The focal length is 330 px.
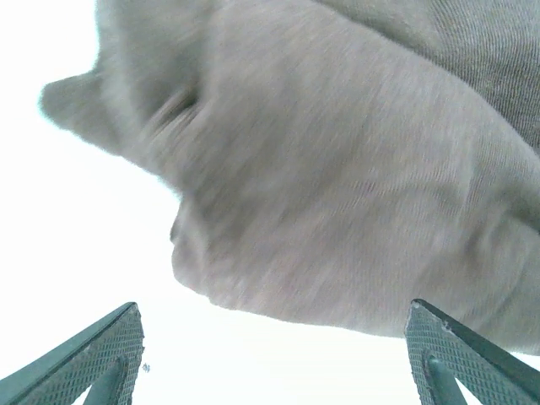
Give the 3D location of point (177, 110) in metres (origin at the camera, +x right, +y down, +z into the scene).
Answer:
(-0.037, -0.038, 0.134)

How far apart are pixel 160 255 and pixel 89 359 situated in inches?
4.43

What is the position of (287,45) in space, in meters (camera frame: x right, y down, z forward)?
(0.007, -0.061, 0.125)

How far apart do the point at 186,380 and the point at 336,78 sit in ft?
0.64

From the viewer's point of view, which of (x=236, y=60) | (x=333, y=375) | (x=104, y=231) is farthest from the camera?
(x=333, y=375)

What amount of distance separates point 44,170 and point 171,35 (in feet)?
0.30

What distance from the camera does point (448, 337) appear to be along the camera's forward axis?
0.07m

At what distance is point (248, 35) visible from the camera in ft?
0.41

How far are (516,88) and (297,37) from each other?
114mm

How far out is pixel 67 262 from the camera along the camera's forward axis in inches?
6.97

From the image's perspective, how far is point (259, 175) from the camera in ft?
0.44

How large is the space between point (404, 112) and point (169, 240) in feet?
0.42

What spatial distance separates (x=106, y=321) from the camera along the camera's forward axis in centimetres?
8.0

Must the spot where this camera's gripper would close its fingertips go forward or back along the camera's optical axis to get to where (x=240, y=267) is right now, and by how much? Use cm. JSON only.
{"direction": "forward", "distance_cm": 4.6}

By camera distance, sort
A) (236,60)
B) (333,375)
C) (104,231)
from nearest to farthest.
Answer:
(236,60) → (104,231) → (333,375)

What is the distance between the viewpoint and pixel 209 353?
20.2cm

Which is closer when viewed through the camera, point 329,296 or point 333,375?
point 329,296

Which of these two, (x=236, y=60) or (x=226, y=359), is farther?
(x=226, y=359)

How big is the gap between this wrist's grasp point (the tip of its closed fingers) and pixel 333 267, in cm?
4.9

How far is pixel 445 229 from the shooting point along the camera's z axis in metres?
0.14

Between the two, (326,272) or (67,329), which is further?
(67,329)

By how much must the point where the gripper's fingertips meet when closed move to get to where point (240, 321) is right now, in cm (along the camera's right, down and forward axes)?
(-1.8, 3.6, 10.1)

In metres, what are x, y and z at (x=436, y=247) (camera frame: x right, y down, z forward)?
(0.071, 0.018, 0.139)

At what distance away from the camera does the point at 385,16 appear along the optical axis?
14.1 cm

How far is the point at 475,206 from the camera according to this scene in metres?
0.14

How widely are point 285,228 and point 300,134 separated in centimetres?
3.9

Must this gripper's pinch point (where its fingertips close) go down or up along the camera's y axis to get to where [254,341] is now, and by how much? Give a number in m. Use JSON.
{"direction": "down", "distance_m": 0.050}
